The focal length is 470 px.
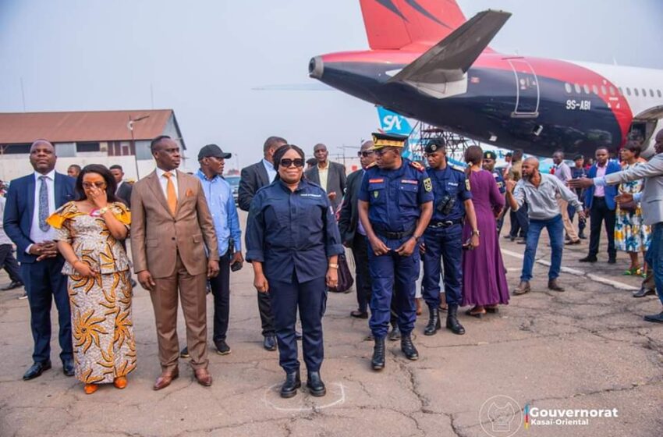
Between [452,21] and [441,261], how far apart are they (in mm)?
9433

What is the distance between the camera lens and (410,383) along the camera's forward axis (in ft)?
11.2

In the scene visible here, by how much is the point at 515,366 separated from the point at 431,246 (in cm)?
132

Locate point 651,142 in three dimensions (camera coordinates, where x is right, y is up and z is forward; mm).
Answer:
(8971, 2131, 13039)

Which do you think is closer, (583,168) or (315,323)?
(315,323)

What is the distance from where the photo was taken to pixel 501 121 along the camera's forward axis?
35.8ft

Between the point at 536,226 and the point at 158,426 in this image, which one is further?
the point at 536,226

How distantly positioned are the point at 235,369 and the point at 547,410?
231cm

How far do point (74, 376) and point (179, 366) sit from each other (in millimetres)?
818

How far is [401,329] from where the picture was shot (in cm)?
394

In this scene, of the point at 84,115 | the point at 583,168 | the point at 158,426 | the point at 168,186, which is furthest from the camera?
the point at 84,115

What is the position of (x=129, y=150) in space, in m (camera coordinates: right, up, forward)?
(-18.77, 6.33, 43.16)

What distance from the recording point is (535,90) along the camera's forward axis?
35.3ft

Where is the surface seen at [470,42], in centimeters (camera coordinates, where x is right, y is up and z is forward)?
(259, 327, 866)

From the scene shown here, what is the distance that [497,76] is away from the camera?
10547mm

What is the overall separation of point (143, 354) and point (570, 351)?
371 centimetres

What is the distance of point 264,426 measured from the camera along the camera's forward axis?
2848 millimetres

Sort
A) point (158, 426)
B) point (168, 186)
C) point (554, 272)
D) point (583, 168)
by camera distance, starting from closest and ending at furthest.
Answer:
1. point (158, 426)
2. point (168, 186)
3. point (554, 272)
4. point (583, 168)

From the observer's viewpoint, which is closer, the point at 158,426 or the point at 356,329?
the point at 158,426

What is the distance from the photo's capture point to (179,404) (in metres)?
3.19

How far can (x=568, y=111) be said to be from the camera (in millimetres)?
11156

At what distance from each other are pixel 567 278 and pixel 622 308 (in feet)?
4.82

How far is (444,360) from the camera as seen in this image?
12.5ft
